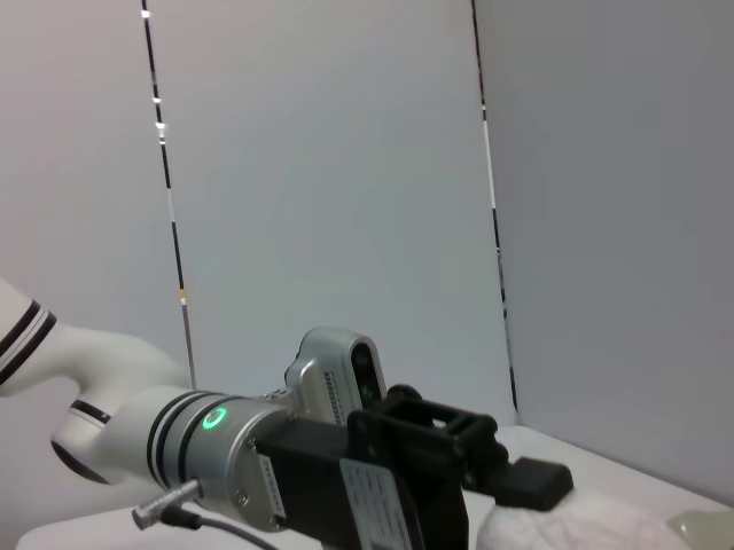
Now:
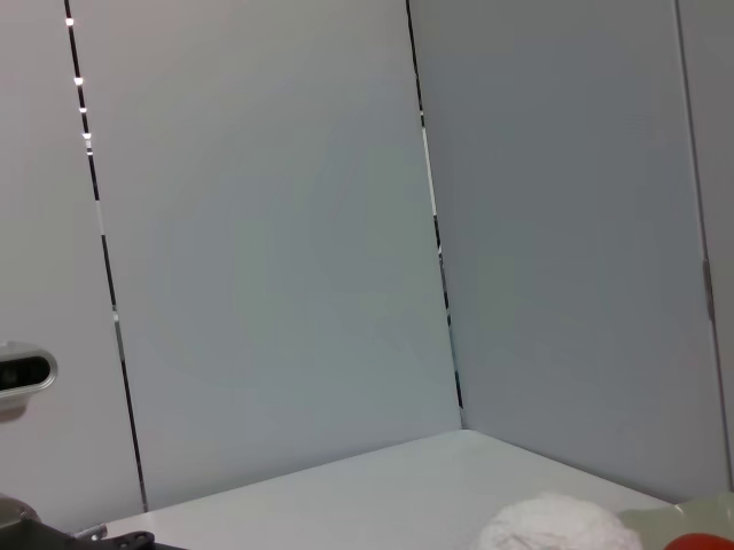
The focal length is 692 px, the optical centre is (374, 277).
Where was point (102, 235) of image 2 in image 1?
[172, 222]
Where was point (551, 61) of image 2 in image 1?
[620, 57]
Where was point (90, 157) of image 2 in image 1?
[162, 146]
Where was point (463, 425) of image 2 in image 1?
[518, 423]
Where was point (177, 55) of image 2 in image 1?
[246, 49]
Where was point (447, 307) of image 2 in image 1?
[504, 301]
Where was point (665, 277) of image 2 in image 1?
out of view
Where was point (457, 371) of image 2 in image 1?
[511, 367]
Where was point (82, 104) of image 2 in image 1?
[155, 95]
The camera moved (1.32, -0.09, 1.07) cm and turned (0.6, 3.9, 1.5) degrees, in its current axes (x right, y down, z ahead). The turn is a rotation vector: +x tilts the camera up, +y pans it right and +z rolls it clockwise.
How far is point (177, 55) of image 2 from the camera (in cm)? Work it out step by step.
Match in image 1: (246, 49)
Lens distortion: small
Without the rotation = (246, 49) rotated by (-0.6, -3.9, -1.5) degrees = (191, 58)
Parallax in x = 191 - 177 = 14 px
Pixels from centre = 191 - 374 = -183 px
Depth = (focal length · move right - pixels from centre · move ahead) / parallax = (692 · 1.32 - (-183) · 1.07) / 14 = (913.44 - (-195.81)) / 14 = 1109.25 / 14 = 79.2 cm
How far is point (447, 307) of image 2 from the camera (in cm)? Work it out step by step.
Match in image 1: (504, 301)
Lens distortion: small
Without the rotation = (504, 301) rotated by (-0.6, -3.9, -1.5) degrees = (456, 305)
Parallax in x = 456 - 447 = 9 px, too small to triangulate
Depth ≈ 91.9 cm
